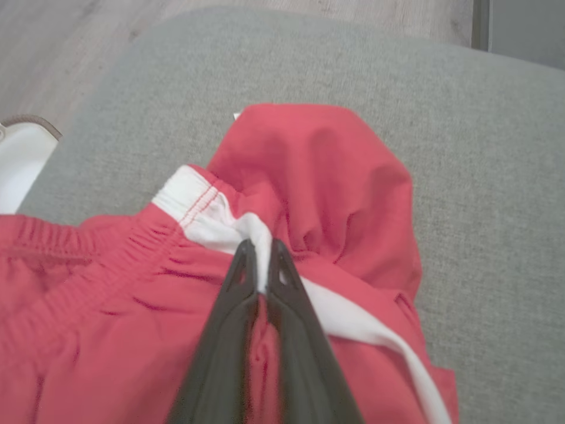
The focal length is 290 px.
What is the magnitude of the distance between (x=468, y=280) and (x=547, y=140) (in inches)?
4.48

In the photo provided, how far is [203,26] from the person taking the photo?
0.698 feet

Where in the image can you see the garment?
(320, 176)

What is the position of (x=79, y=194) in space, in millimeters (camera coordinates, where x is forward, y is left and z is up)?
(157, 117, 10)

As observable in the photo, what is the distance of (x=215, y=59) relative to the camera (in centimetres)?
19.6

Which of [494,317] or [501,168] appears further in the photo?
[501,168]

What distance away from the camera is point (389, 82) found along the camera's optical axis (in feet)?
0.625

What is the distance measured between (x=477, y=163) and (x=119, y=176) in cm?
20.7

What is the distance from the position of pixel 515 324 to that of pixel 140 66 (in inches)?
10.41

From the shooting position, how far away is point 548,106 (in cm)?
19.2

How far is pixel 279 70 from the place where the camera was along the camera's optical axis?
0.627ft

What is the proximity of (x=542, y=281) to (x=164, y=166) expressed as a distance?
205 millimetres

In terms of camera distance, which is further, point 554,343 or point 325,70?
point 325,70

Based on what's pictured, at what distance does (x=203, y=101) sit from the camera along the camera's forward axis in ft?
0.594

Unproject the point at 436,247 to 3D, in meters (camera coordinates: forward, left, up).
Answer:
(0.149, -0.078, -0.018)

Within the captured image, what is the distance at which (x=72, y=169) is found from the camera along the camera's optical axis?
0.538ft

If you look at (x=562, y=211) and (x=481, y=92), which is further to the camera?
(x=481, y=92)

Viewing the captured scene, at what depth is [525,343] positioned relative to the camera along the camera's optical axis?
5.20 inches
